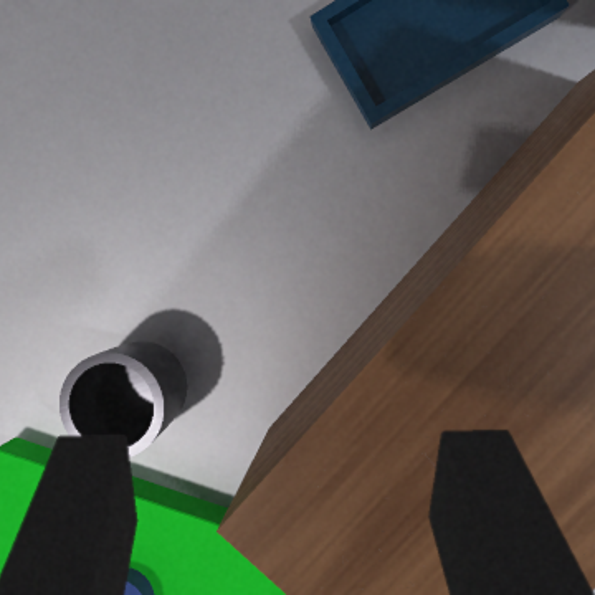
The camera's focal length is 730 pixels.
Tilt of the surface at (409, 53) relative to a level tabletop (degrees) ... 0
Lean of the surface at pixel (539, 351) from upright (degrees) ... 90
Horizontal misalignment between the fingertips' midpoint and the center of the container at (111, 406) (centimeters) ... 6.8
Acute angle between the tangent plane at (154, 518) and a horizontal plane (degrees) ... 0
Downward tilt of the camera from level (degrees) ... 84
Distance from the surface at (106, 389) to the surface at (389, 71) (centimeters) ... 14.3
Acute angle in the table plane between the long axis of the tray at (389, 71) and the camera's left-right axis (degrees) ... 30
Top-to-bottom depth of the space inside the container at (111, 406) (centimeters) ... 2.9
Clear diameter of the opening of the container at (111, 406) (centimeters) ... 2.7
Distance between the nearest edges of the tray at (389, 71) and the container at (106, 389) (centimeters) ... 10.1
